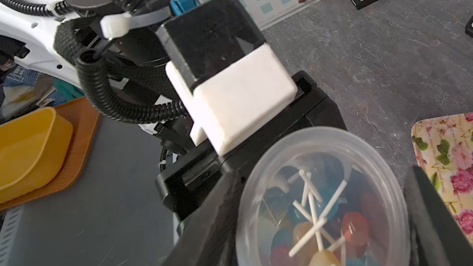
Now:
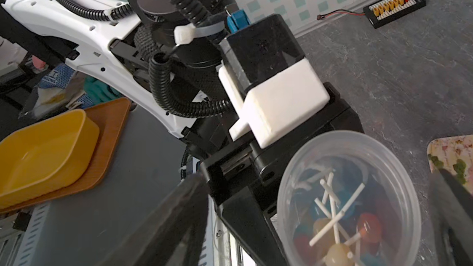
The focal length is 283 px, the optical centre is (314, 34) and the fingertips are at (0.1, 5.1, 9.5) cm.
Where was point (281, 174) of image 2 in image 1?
[242, 187]
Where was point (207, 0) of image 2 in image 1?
out of view
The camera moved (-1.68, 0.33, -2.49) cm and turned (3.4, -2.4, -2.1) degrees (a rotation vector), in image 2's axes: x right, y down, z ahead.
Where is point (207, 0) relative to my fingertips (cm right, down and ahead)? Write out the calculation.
Match in image 1: out of view, so can't triangulate
Depth ≈ 18.6 cm
Right of the camera = (x - centre x) × depth / focal length = (207 - 314) × 18.6 / 283 = -7.0 cm
Down from the camera = (y - centre y) × depth / focal length = (0 - 34) × 18.6 / 283 = -2.2 cm
Offset = (right, down, depth) - fingertips = (-7.0, -2.2, 18.6) - (0.1, 5.1, 9.5) = (-7.1, -7.3, 9.1) cm
If I closed now, would that point be between the fingertips? no
